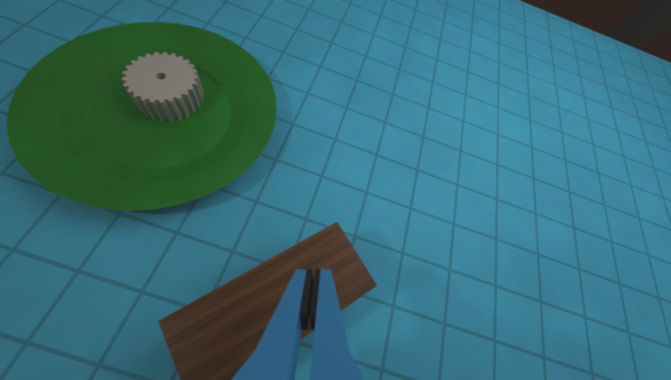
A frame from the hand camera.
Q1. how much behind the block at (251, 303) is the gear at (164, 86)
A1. around 6.9cm

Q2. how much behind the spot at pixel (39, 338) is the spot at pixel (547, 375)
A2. around 4.6cm

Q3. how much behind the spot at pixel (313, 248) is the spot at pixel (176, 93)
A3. around 5.1cm

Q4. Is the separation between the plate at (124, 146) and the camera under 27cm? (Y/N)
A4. Y

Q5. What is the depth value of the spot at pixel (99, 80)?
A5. around 21.7cm

